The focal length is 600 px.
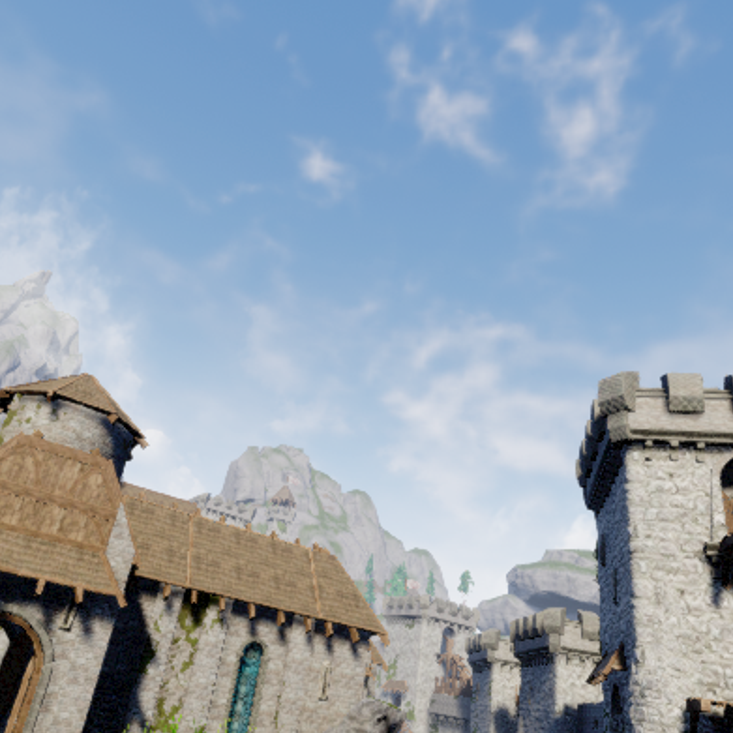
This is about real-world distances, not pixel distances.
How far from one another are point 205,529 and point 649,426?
20.2 m

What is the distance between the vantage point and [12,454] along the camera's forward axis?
18377 millimetres

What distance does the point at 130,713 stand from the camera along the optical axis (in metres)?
19.9

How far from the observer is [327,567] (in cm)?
2766

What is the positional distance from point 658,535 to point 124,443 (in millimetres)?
22889

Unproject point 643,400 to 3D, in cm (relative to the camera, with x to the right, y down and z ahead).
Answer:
(1254, 175, 2848)

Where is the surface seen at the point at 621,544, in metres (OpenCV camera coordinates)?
(11.44, 8.28, 27.79)

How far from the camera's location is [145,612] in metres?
21.6

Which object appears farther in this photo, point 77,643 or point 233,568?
point 233,568

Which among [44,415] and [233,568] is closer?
[44,415]

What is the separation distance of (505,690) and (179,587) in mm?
54173

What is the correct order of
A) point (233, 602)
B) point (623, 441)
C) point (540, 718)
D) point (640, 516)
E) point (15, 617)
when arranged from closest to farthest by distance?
point (15, 617) → point (233, 602) → point (640, 516) → point (623, 441) → point (540, 718)

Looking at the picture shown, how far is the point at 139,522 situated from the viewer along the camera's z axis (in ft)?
77.0

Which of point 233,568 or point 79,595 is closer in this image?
point 79,595

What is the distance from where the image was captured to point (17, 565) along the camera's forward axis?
16824 mm

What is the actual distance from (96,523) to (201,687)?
7819 millimetres

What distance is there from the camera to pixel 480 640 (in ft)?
223

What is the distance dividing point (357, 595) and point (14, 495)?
15.6 meters

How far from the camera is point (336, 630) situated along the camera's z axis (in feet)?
84.1

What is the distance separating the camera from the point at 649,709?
22.4 m

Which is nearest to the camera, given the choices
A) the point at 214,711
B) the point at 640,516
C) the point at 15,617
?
the point at 15,617

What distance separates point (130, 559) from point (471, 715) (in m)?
65.7

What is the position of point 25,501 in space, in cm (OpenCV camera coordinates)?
(-1095, 440, 1814)
